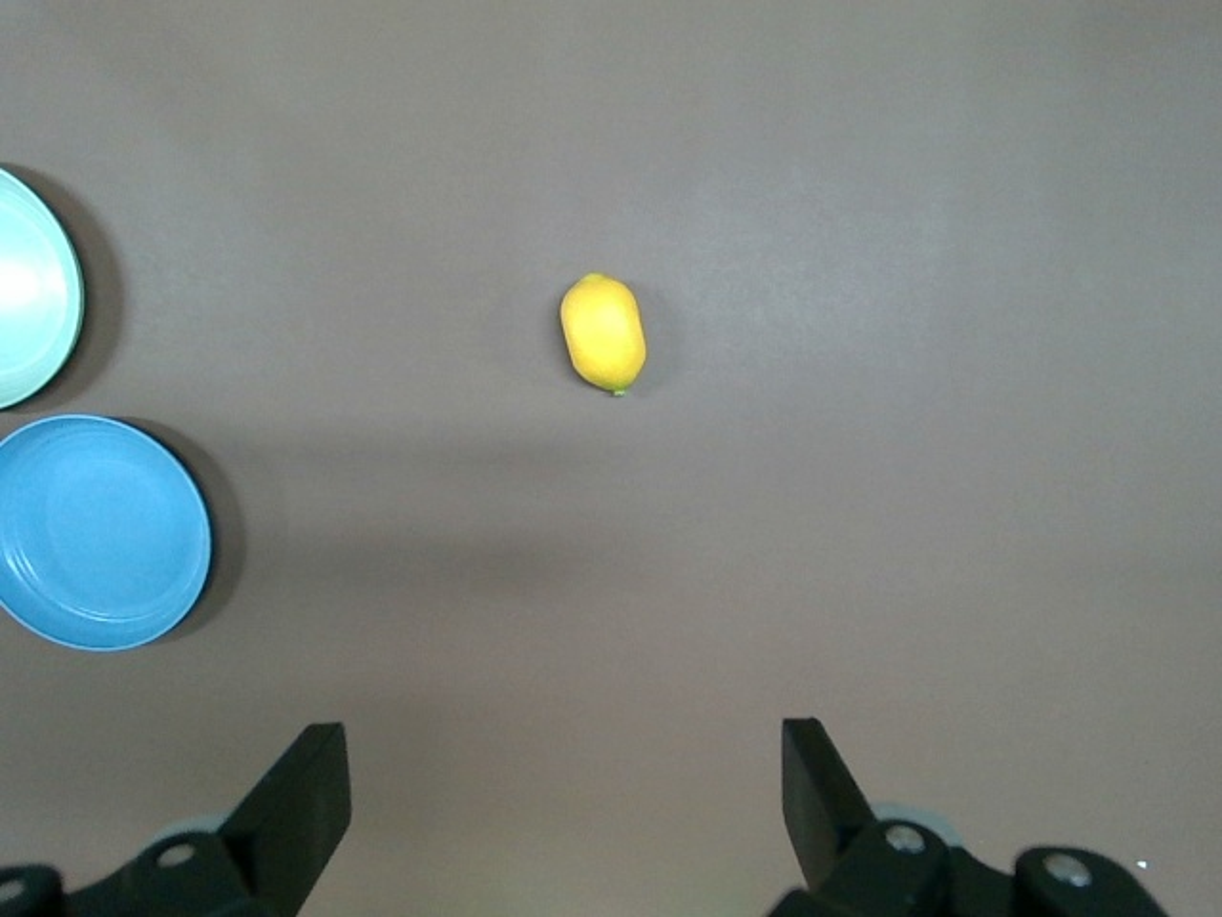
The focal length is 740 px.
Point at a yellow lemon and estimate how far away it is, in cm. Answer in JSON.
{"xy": [602, 333], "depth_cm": 54.2}
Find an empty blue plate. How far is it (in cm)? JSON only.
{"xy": [98, 532], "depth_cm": 62.3}
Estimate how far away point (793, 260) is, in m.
0.581
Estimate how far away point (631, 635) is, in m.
0.633
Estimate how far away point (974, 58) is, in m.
0.553
